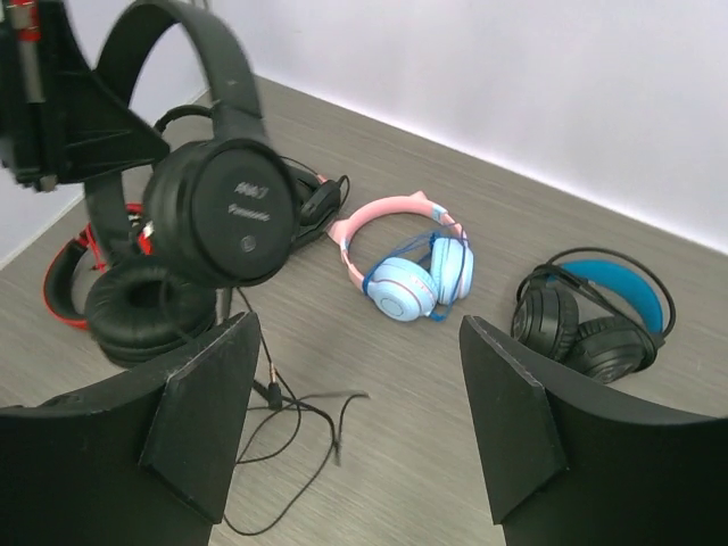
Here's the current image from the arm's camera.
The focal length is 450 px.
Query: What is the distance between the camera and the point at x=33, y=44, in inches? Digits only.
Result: 8.1
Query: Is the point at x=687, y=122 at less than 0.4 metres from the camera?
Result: no
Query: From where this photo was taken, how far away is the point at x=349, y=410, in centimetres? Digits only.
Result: 54.8
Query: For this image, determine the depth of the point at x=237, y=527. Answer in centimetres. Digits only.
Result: 48.2
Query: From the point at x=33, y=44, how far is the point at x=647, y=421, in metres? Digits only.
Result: 0.275
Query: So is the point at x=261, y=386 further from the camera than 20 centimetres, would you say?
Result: yes
